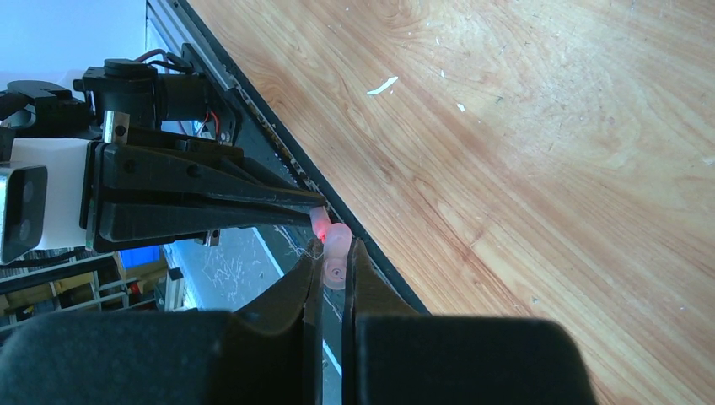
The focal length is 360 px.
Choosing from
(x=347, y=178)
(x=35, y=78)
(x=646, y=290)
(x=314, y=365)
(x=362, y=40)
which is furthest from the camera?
(x=35, y=78)

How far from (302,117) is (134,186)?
198 mm

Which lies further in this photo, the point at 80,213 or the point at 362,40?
the point at 362,40

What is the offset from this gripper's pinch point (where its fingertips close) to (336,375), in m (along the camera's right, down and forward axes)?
(0.003, 0.007, -0.094)

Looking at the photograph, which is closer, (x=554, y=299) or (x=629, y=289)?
(x=629, y=289)

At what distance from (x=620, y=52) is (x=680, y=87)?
29mm

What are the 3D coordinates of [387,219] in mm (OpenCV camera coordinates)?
(27, 16, 299)

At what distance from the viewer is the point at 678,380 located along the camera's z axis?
0.565ft

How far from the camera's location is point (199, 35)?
1.696ft

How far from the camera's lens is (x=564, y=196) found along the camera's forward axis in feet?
0.640

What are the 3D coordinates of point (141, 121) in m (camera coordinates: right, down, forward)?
(-0.258, -0.096, 0.437)

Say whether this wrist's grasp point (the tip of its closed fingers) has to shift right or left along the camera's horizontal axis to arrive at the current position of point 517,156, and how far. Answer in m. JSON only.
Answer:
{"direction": "right", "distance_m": 0.101}

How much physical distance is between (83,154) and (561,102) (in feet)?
0.838

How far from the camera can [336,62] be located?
311 mm

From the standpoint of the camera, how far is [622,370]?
18.9 cm

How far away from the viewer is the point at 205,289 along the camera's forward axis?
2.310 feet

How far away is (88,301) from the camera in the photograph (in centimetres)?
419.8

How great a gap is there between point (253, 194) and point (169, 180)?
47 mm

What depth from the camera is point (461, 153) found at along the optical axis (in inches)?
9.34

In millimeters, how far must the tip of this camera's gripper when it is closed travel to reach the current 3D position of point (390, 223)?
153

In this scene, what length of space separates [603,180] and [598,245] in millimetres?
35

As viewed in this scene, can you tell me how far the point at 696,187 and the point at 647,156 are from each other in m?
0.022

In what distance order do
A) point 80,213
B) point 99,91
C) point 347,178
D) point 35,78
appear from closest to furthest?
point 80,213
point 347,178
point 99,91
point 35,78

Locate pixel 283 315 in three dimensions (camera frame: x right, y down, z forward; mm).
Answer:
(-14, 23, 73)

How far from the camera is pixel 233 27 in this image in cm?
43.7

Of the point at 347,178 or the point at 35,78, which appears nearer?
the point at 347,178

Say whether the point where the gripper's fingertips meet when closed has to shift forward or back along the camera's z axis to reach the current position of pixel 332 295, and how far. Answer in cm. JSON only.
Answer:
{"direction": "back", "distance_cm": 3.8}
